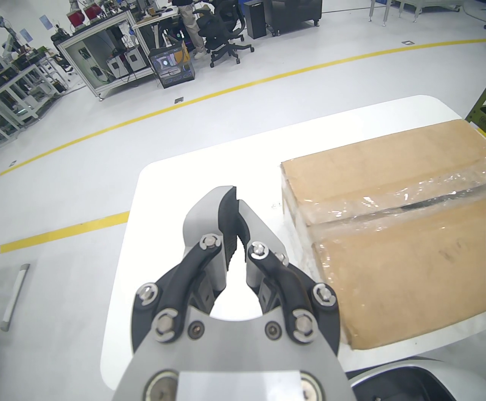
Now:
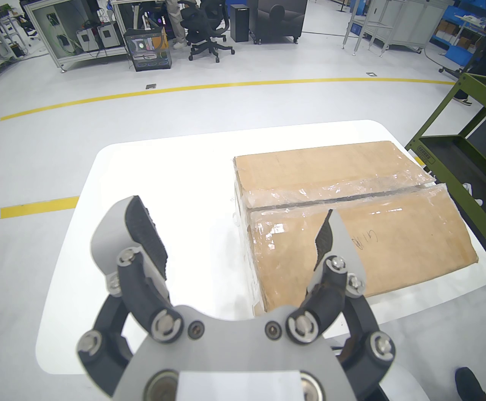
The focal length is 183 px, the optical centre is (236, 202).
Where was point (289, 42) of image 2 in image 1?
[310, 26]
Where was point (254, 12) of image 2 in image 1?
[268, 4]
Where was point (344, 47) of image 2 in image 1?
[371, 19]
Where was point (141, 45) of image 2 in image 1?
[165, 63]
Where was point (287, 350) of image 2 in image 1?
on the gripper
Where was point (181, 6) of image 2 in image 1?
[196, 16]
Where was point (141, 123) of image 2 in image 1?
[174, 136]
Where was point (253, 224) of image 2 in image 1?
[317, 244]
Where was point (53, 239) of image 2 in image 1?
[111, 253]
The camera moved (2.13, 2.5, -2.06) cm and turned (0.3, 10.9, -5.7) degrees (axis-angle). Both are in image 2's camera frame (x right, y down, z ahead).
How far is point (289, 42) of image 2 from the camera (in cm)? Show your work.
In image 1: (310, 26)
Lens distortion: too large to triangulate
Estimated depth ≈ 297.0 cm
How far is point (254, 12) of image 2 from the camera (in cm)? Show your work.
In image 1: (268, 4)
Lens distortion: too large to triangulate
Estimated depth ≈ 260.7 cm
